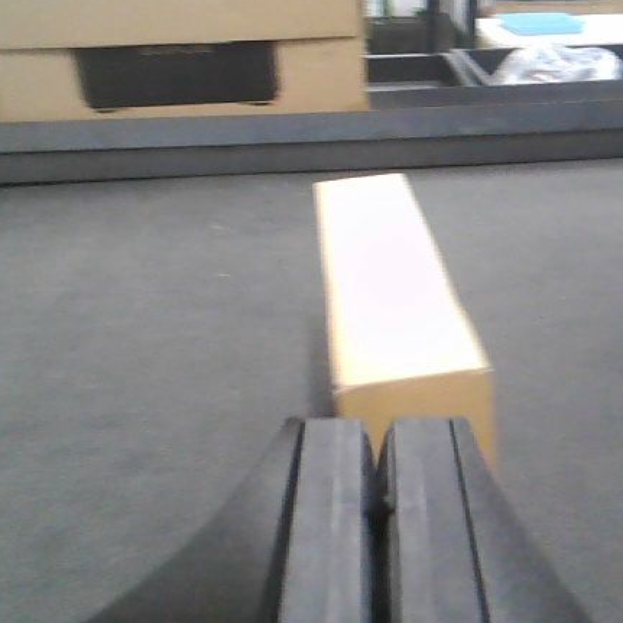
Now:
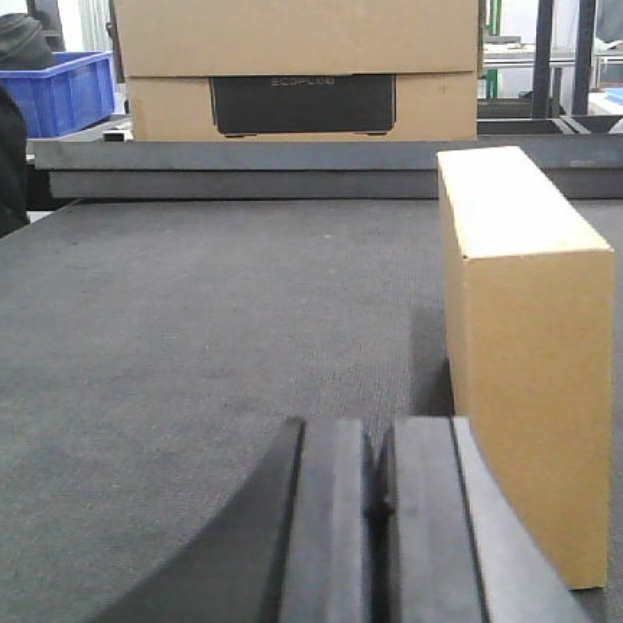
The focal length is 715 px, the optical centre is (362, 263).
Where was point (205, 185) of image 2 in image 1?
[81, 167]
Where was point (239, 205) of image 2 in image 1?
[120, 188]
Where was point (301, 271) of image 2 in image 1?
[191, 274]
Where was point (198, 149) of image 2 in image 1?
[68, 129]
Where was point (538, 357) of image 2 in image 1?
hidden
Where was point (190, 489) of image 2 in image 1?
[82, 579]
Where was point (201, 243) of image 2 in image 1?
[80, 242]
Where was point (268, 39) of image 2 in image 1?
[135, 6]
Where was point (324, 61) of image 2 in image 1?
[200, 28]
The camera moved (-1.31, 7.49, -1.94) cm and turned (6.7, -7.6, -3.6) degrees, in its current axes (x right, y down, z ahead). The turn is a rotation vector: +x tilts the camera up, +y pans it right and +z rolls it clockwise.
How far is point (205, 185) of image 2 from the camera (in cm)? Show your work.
Same point in image 1: (81, 167)
Lens distortion: small
Without the rotation = (81, 167) rotated by (-6.7, 7.6, 3.6) degrees = (191, 240)
Parallax in y = 240 - 185 = 55 px
Pixels from centre = 240 - 263 = -23 px
Depth = (focal length * move down - pixels from centre * move ahead) / parallax = (715 * 7.49 - (-23) * (-1.94)) / 55 = (5355.35 - 44.62) / 55 = 5310.73 / 55 = 96.6 cm
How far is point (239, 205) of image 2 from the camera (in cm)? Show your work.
Same point in image 1: (120, 188)
Lens distortion: small
Without the rotation = (120, 188) rotated by (-6.7, 7.6, 3.6) degrees = (225, 262)
Parallax in y = 262 - 205 = 57 px
Pixels from centre = 262 - 263 = -1 px
Depth = (focal length * move down - pixels from centre * move ahead) / parallax = (715 * 7.49 - (-1) * (-1.94)) / 57 = (5355.35 - 1.94) / 57 = 5353.41 / 57 = 93.9 cm
